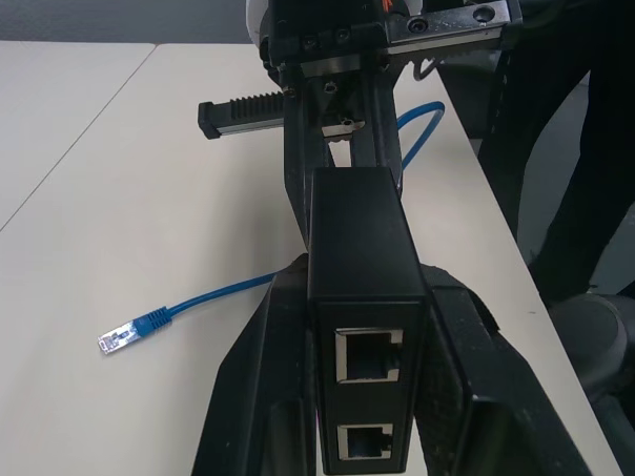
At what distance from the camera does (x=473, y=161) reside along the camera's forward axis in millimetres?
374

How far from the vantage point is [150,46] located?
22.64 inches

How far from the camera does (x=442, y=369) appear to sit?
0.202 feet

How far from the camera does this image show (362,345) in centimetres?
6.9

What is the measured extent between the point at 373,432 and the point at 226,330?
17.8 cm

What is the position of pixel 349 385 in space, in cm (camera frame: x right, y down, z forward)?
(0.6, 2.6, 7.3)

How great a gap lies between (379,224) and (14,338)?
25.3cm

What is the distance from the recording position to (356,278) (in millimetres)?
70

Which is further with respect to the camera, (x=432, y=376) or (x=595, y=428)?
(x=595, y=428)

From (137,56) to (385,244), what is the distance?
1.931 feet

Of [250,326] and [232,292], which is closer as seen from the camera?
[250,326]

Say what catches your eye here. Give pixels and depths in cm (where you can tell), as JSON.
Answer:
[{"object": "glossy blue cable", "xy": [211, 296]}, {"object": "matt black plastic box", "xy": [363, 256], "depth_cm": 7.4}]

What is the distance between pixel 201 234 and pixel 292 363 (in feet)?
0.838

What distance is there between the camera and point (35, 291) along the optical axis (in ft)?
0.865

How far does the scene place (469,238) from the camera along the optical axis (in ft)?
1.007

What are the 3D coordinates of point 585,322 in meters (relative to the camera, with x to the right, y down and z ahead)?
(0.238, 0.075, 0.363)

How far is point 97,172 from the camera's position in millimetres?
357

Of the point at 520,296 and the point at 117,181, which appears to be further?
the point at 117,181
